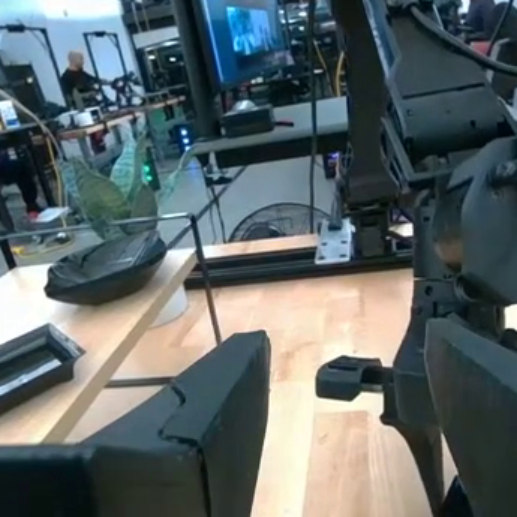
how far r the fingers from the wavy-rimmed plate located at (104, 265)
Give it in cm.

~29.5 centimetres

How far is the square plate located at (12, 369) laterally from where the fingertips are? Give it in cm.

16.5 centimetres to the left

The square plate located at (12, 369): how far in front of the fingers, along the direction the hand points? Give it in cm.

~12.6 centimetres

